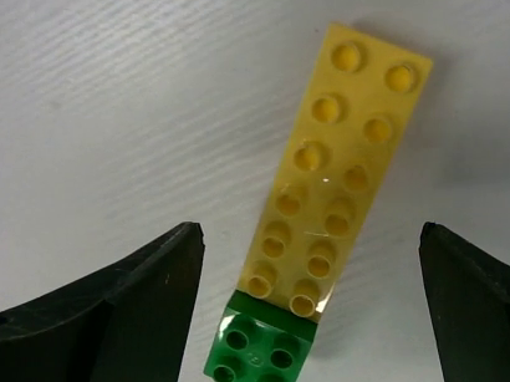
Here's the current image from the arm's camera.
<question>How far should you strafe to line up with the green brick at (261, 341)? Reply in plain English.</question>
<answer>In the left-right direction, the green brick at (261, 341) is displaced from the claw by 16 millimetres left.</answer>
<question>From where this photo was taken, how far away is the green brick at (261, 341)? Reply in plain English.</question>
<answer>Along the camera's viewing axis, the green brick at (261, 341) is 164 millimetres out.</answer>
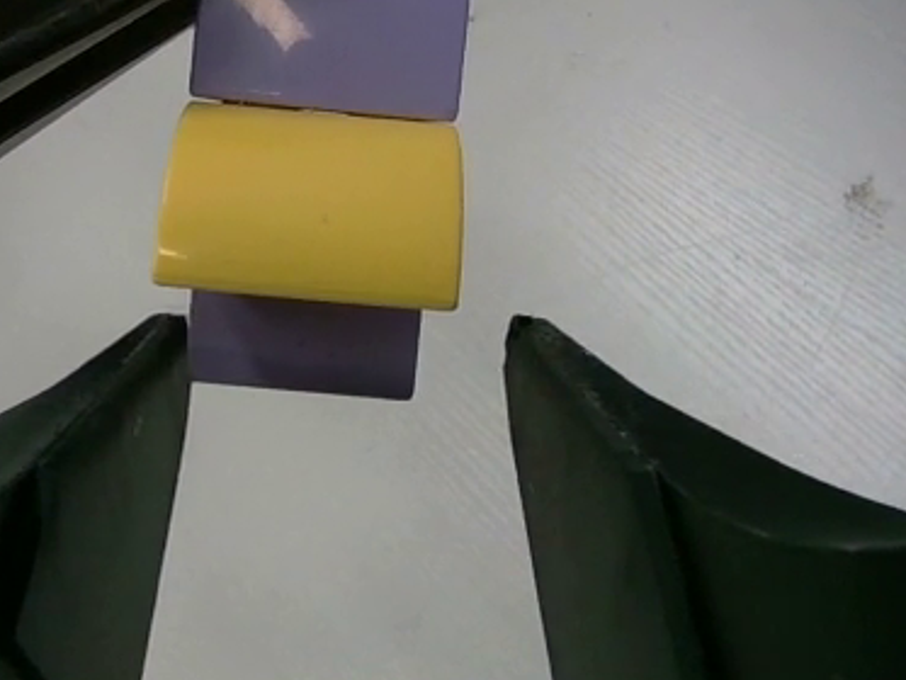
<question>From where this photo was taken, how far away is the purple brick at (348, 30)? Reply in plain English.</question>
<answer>Along the camera's viewing axis, the purple brick at (348, 30) is 112 millimetres out.</answer>
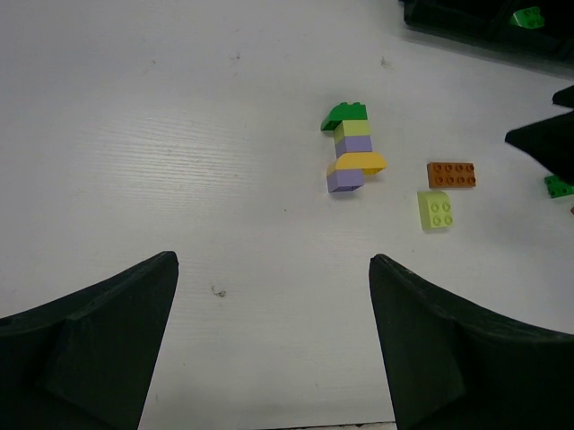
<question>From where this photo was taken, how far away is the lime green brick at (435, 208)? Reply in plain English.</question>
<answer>Along the camera's viewing axis, the lime green brick at (435, 208) is 418 millimetres out.</answer>
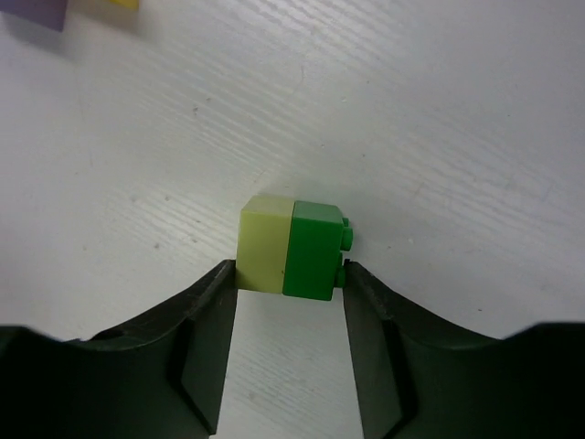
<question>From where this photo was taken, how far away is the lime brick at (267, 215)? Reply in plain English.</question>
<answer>Along the camera's viewing axis, the lime brick at (267, 215) is 131 millimetres out.</answer>
